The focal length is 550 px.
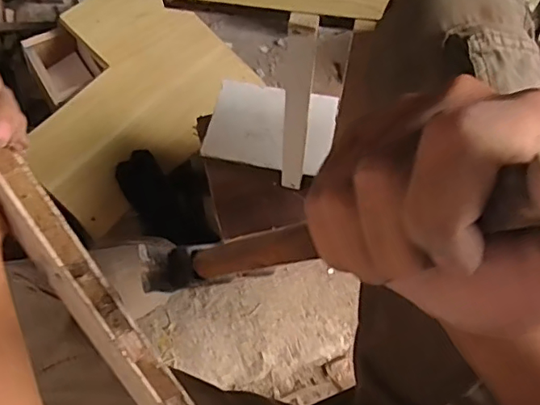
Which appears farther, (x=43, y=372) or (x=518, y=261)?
(x=43, y=372)

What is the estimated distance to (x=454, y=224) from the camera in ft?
0.47

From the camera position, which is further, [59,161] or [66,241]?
[59,161]

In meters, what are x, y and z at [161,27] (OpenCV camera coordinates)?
(-0.226, -0.363, 1.106)

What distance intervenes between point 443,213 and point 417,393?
0.31 m

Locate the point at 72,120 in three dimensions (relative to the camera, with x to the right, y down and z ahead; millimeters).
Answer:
(-371, -154, 1002)

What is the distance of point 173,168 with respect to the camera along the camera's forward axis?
1024 mm

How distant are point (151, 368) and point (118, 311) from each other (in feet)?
0.13

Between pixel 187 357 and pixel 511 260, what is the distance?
2.757 ft

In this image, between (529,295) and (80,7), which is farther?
(80,7)

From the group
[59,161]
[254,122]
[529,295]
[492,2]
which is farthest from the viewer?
[59,161]

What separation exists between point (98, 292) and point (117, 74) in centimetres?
82.4

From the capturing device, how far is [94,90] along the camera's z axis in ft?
3.40

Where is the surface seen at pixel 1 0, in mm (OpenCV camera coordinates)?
(-633, -475, 1238)

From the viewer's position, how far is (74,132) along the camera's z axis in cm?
98.8

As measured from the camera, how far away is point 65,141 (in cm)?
97.6

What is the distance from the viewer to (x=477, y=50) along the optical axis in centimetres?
38.2

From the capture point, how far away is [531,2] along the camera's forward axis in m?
1.22

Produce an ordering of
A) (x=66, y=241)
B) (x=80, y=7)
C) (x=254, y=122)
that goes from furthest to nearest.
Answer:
1. (x=80, y=7)
2. (x=254, y=122)
3. (x=66, y=241)

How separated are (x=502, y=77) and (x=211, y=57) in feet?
2.70

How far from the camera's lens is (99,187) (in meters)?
0.97

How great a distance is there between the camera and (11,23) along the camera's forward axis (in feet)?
3.97
